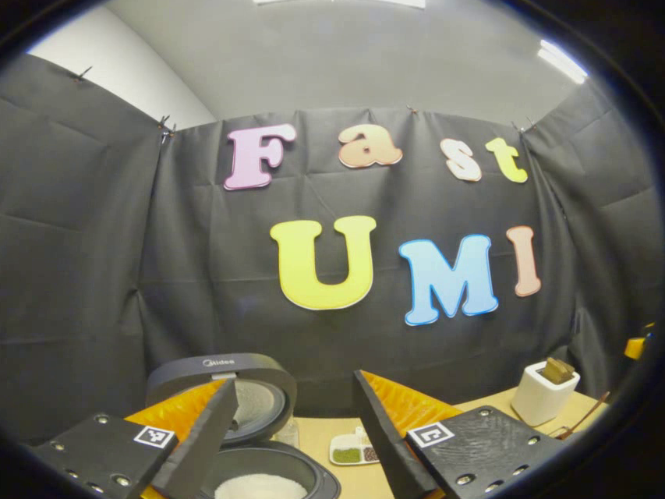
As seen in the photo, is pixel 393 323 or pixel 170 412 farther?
pixel 393 323

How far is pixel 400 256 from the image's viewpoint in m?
0.808

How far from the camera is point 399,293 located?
77.2 cm

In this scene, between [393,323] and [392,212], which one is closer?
[393,323]

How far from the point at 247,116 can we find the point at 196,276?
0.915 m

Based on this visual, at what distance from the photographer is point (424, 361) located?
0.711 m

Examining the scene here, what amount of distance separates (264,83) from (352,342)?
2993 mm

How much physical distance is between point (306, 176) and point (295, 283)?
0.453 m

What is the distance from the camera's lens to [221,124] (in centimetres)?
101.4

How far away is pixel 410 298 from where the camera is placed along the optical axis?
76.8cm

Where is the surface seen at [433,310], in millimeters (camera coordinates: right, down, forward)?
(338, 224, 755)

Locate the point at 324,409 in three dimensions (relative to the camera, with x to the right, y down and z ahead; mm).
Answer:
(-1, 597, 662)

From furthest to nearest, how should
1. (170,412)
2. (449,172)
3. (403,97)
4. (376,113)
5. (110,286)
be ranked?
(403,97) > (376,113) > (449,172) > (110,286) > (170,412)

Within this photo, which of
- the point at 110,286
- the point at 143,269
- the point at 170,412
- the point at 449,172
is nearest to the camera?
the point at 170,412

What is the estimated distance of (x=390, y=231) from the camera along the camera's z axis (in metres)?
0.832

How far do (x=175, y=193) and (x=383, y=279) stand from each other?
904 mm

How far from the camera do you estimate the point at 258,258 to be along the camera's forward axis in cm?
79.5

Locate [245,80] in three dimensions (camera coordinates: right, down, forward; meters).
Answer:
(-0.883, -2.222, 2.100)

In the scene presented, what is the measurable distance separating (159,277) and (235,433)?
73.4 centimetres

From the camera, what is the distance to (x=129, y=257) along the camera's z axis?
2.389ft

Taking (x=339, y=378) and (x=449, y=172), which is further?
(x=449, y=172)

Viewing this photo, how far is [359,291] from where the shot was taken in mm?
746

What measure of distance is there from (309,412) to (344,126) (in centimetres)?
127.7
